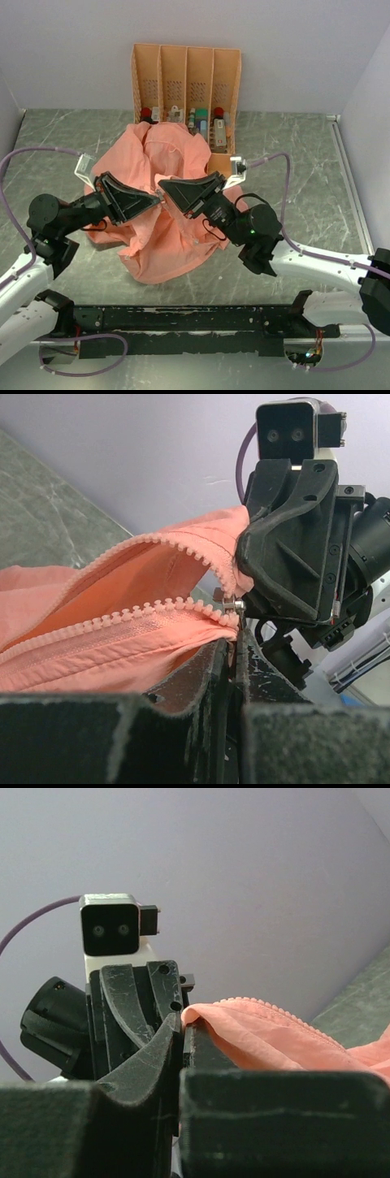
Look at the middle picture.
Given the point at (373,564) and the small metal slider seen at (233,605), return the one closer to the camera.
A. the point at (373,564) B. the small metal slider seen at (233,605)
B
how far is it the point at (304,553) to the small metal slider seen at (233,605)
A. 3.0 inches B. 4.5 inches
A
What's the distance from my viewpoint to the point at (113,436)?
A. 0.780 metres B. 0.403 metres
A
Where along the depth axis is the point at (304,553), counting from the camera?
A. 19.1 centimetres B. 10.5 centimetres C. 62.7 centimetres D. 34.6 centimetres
A
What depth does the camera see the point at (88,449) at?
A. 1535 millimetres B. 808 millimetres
B
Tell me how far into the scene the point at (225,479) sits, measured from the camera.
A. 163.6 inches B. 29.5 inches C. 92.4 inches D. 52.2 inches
B
